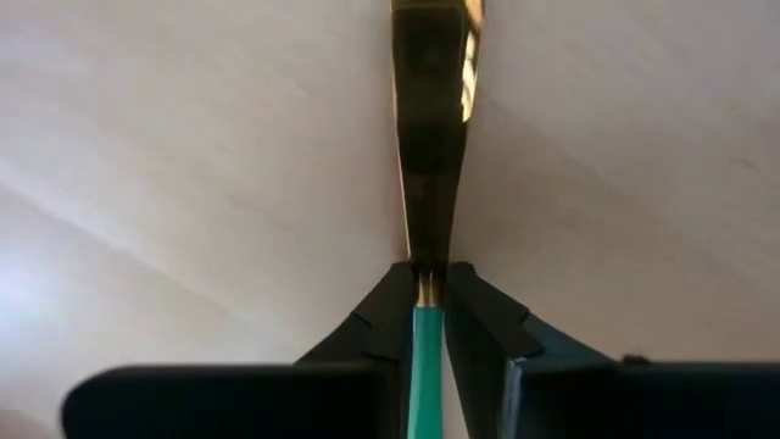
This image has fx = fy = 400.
The distance separating the gold-bladed knife at (x=429, y=134) from the fingertips is 42mm.
